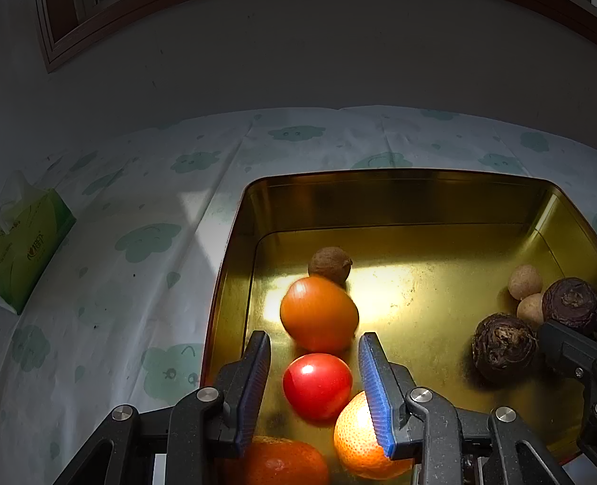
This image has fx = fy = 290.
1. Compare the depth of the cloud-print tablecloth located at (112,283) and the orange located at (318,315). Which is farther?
The cloud-print tablecloth
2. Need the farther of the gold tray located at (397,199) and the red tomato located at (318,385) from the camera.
The gold tray
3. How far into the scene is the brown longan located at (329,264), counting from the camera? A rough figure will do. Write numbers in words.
Sixteen centimetres
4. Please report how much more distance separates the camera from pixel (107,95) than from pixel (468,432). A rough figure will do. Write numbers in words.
Forty-six centimetres
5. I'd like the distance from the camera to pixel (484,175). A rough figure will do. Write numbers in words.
Seventeen centimetres
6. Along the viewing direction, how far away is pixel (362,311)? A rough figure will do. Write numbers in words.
Sixteen centimetres
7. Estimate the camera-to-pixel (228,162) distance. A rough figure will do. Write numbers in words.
Thirty-one centimetres
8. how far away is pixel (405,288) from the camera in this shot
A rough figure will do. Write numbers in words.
Seventeen centimetres
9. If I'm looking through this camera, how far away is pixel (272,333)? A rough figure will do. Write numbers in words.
Sixteen centimetres
